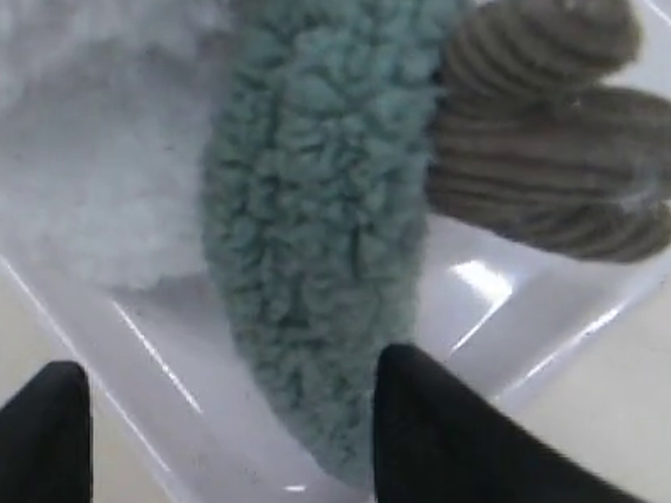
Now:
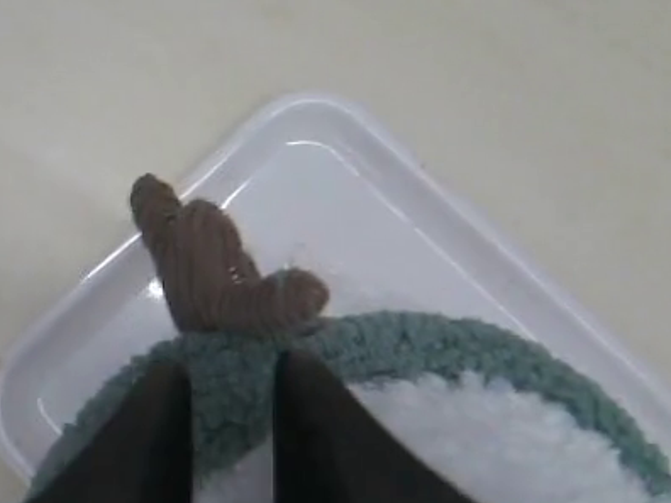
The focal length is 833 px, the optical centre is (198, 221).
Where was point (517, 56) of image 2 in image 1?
out of view
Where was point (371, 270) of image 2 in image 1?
out of view
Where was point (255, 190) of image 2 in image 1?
out of view
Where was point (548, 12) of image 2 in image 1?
out of view
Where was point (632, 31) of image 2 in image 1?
out of view
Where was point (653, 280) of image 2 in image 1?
out of view
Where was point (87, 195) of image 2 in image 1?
out of view
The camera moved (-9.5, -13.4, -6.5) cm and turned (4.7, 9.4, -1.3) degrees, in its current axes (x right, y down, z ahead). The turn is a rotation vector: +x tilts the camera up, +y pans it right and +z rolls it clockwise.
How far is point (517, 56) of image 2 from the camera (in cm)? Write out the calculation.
In image 1: out of view, so can't triangulate
Estimated depth ≈ 34.6 cm
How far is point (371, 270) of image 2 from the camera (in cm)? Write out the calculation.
In image 1: out of view, so can't triangulate
Estimated depth ≈ 33.0 cm
